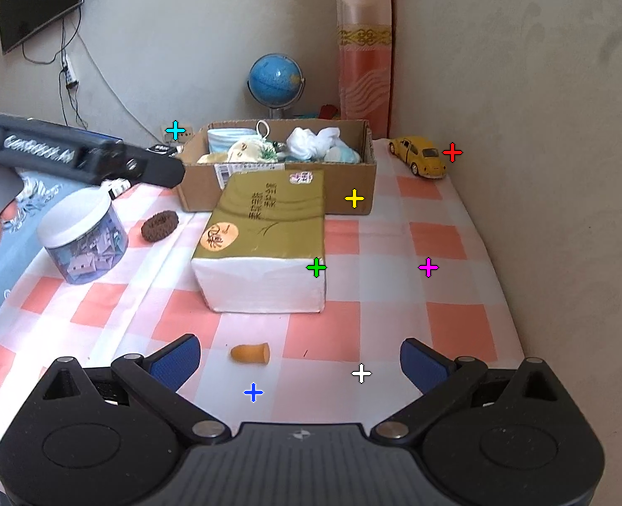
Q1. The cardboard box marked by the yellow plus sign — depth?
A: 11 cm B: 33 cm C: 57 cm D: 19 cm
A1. B

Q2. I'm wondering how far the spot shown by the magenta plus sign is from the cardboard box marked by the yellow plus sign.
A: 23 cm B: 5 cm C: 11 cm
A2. C

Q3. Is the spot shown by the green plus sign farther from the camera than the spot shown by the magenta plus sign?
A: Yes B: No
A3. B

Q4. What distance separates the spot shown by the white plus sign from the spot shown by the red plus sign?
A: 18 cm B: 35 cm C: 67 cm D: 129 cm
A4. B

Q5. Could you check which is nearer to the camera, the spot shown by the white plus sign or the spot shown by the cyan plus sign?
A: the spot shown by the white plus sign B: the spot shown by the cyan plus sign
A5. A

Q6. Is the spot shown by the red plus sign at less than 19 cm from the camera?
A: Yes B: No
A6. B

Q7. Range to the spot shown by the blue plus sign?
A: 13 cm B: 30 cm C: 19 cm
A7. C

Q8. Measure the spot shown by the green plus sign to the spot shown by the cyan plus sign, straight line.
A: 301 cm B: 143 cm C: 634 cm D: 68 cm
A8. B

